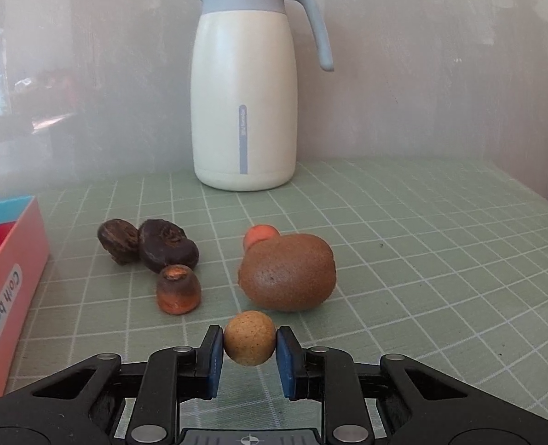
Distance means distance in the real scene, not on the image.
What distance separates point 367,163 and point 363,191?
4.57 inches

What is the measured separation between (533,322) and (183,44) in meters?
0.51

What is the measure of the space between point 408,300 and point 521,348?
3.71 inches

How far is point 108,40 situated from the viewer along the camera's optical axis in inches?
15.23

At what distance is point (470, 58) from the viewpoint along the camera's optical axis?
1.761 ft

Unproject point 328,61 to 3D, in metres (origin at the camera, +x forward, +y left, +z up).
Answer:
(0.373, -0.067, 0.191)

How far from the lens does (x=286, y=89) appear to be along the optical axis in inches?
14.68

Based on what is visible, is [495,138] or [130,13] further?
[495,138]

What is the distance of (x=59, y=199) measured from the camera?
37.7 centimetres

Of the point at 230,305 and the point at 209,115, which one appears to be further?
the point at 209,115

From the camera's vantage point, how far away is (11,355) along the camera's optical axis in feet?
0.51

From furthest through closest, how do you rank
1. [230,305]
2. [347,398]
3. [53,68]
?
[53,68] → [230,305] → [347,398]

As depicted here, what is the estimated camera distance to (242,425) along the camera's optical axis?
0.14 metres

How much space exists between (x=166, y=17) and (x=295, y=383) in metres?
0.47

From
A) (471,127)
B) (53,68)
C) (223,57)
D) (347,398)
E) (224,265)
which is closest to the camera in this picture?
(347,398)

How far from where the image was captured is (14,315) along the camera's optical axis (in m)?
0.17

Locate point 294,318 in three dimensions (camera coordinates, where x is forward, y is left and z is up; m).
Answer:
(0.213, -0.014, -0.061)

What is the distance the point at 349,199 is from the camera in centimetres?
38.7

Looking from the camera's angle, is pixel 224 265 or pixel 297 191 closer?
pixel 224 265

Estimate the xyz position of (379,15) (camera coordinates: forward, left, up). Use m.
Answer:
(0.466, -0.175, 0.338)

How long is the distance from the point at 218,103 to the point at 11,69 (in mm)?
328

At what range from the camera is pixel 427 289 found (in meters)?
0.24

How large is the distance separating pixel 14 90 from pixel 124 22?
188 millimetres
